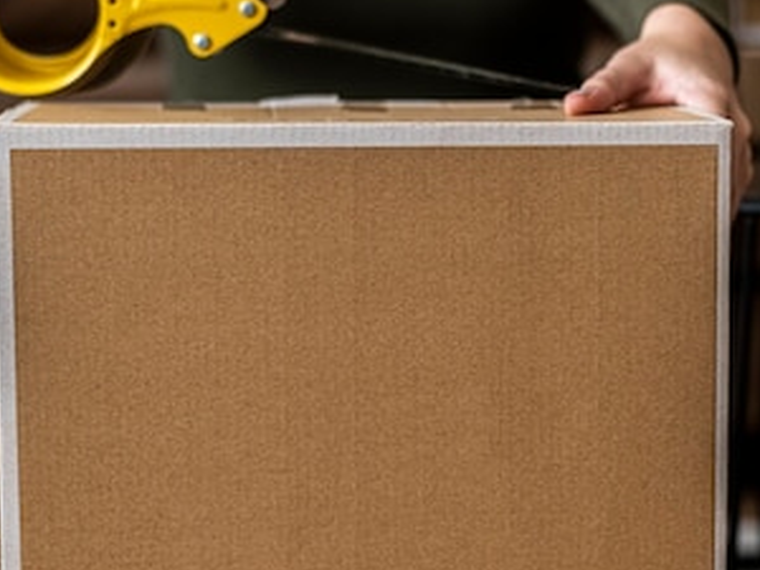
(1) Give me the range from the camera to the brown cardboard box at (x=361, y=429).
Solution: about 1.61 meters
(2) Compute the depth of pixel (x=659, y=163) in camera coordinates.
Solution: about 1.60 meters
(3) Tell me the distance between pixel (x=209, y=452) and the brown cardboard box at (x=361, y=429).
Solution: about 0.08 meters
(4) More than 0.7 meters between the camera and pixel (x=414, y=505)?
Solution: yes
(5) What's the range from the camera to pixel (x=206, y=160)?
Solution: about 1.58 meters
(6) Looking at this photo, what's the depth of pixel (x=209, y=452)?
Solution: about 1.60 meters
(7) Report the point-to-point distance between pixel (x=414, y=505) and pixel (x=206, y=160).
Solution: about 0.20 meters
